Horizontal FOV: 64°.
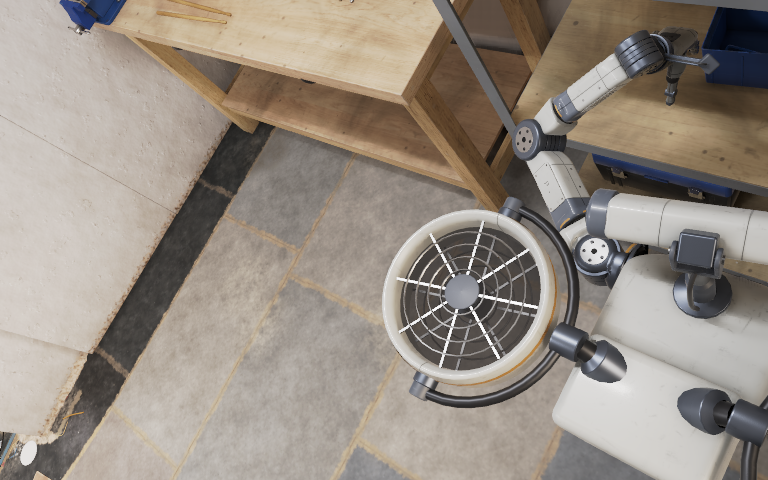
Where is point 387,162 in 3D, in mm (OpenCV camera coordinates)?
(13, -297, 2379)

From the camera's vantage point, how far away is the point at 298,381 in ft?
7.84

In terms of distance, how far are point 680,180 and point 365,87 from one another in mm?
926

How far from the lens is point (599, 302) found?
197.4 cm

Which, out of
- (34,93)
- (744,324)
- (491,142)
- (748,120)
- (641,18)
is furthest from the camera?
(34,93)

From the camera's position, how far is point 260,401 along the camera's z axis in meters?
2.44

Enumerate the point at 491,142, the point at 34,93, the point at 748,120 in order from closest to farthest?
the point at 748,120
the point at 491,142
the point at 34,93

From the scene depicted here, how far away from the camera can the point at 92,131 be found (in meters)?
2.65

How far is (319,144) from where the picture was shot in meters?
2.83

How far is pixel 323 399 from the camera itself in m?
2.31

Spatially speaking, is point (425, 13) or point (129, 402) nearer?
point (425, 13)

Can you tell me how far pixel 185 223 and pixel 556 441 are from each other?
2025 mm

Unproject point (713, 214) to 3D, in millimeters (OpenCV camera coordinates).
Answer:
(423, -33, 796)

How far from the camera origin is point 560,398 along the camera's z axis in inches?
35.91

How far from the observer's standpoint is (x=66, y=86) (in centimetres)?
251.1

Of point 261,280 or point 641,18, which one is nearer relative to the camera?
point 641,18

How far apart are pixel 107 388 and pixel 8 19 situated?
1.61 meters

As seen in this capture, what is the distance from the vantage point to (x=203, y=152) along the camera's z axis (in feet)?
10.20

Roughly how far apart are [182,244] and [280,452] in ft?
3.91

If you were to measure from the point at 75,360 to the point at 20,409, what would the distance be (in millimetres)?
304

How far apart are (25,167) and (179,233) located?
0.75 m

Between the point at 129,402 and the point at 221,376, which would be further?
the point at 129,402

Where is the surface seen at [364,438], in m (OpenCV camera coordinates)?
(-0.068, 0.695, 2.172)
